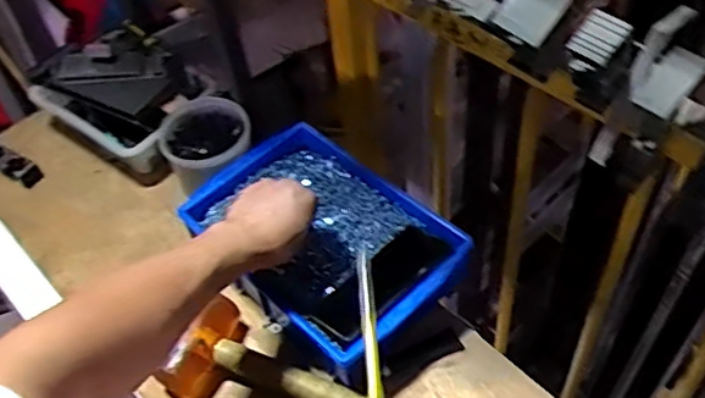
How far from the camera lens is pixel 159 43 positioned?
3.566ft

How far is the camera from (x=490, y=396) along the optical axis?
29.43 inches

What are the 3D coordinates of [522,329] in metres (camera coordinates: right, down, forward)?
(0.349, 0.266, 1.424)

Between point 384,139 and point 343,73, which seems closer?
point 343,73

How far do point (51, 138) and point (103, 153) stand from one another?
9.4cm

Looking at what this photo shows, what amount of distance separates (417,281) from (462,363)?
11.3cm

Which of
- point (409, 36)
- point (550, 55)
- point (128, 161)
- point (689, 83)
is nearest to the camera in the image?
point (689, 83)

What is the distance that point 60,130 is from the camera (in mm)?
1091

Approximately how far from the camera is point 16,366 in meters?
0.46

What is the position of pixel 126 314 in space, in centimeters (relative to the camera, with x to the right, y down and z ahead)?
(-17.7, 9.0, 54.4)

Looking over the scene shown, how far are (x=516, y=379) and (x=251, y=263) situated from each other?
314 mm

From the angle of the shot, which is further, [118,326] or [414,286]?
[414,286]

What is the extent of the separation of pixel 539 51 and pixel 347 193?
13.18 inches

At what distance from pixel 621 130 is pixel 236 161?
0.47m

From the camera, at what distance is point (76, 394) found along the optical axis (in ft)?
1.60

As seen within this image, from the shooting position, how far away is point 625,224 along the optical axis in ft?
2.65

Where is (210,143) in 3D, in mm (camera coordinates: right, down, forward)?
(-201, -79, 983)

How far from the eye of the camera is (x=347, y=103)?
1159 mm

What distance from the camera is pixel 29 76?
1090mm

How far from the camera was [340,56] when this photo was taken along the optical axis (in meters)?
1.05

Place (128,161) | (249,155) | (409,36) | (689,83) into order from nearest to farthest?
(689,83) → (249,155) → (128,161) → (409,36)

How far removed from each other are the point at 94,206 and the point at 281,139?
309 millimetres

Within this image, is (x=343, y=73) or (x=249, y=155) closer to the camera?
(x=249, y=155)
